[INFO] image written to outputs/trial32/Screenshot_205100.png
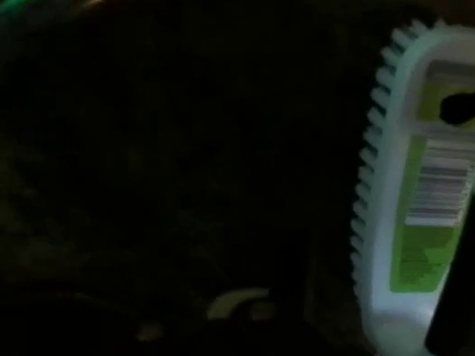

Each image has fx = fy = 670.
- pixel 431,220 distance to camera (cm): 20
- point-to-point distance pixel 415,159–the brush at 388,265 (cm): 4
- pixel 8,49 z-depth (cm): 18
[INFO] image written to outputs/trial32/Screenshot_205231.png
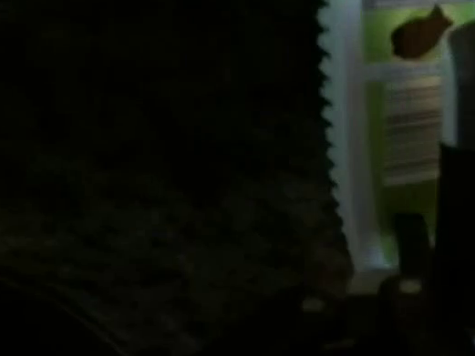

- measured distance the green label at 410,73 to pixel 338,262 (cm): 12
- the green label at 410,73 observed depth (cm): 15
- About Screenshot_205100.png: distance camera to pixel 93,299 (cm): 21
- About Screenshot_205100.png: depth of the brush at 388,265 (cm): 21
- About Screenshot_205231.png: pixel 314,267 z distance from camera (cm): 25
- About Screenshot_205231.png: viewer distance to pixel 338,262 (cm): 26
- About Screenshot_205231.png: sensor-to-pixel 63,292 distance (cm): 24
